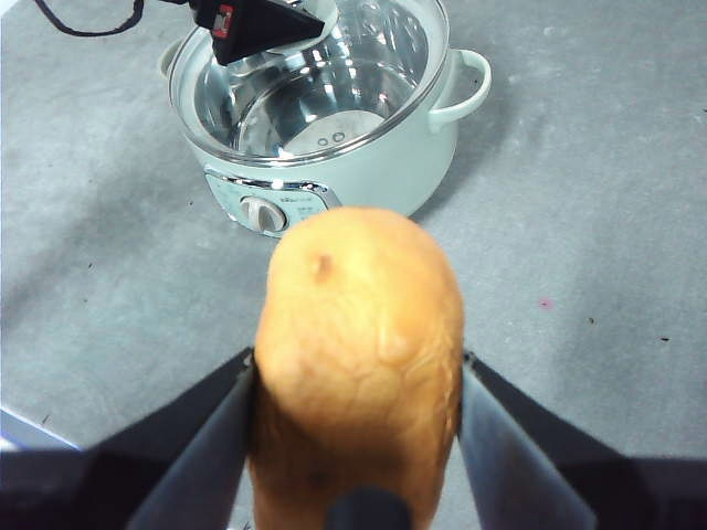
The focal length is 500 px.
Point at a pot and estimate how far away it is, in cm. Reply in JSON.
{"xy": [298, 133], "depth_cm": 52.3}
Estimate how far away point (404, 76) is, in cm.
47.5
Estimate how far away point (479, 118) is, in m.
0.521
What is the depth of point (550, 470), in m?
0.081
